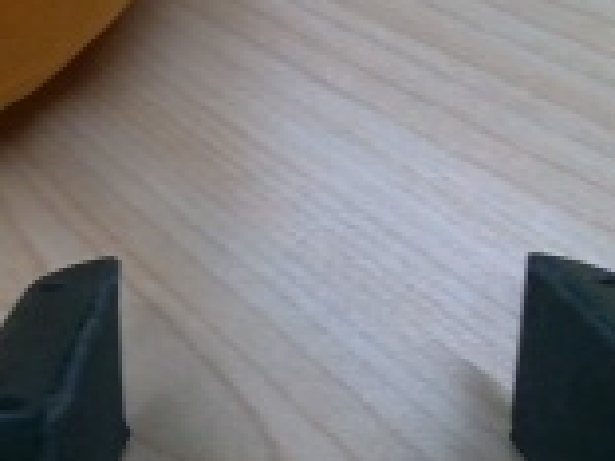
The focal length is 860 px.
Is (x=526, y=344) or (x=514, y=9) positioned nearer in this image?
(x=526, y=344)

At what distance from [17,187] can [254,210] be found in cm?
3.6

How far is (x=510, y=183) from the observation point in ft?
0.437

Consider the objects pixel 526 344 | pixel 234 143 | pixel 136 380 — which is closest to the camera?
pixel 526 344

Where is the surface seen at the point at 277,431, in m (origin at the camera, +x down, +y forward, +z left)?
(0.026, 0.110, 0.004)

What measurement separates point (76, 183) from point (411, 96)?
0.182ft

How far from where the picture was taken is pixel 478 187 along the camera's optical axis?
0.132 m

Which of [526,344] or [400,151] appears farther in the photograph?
[400,151]

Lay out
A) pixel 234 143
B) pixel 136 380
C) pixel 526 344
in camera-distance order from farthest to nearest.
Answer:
pixel 234 143 → pixel 136 380 → pixel 526 344

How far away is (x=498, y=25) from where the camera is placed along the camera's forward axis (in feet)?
0.495

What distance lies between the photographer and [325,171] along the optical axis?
0.435 ft

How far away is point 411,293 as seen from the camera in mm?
122

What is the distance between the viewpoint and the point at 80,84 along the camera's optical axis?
0.139m

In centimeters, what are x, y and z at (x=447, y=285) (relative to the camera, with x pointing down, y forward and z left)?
(0.8, 12.3, -2.0)

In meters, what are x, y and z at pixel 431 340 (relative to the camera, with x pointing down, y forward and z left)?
(0.015, 0.118, -0.017)

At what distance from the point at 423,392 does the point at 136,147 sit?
0.058 metres

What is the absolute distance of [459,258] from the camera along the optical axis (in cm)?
12.6

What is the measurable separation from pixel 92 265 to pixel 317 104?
59mm

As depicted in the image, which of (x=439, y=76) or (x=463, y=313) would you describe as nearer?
(x=463, y=313)

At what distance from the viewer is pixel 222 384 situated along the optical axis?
11.3 cm

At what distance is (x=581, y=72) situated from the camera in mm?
146

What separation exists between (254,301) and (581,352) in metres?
0.051
